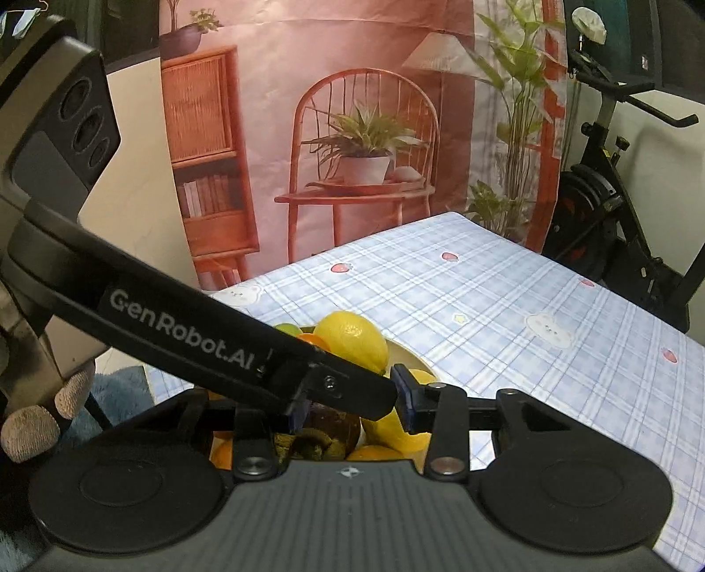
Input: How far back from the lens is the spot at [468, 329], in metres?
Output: Around 0.318 metres.
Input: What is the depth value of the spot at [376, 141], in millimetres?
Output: That's 806 millimetres.
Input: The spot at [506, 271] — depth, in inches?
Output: Close to 16.4 inches.
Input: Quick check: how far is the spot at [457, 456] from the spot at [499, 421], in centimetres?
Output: ~2.8 centimetres
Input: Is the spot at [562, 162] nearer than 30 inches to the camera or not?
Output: No.
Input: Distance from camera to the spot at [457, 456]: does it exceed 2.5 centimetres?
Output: Yes.
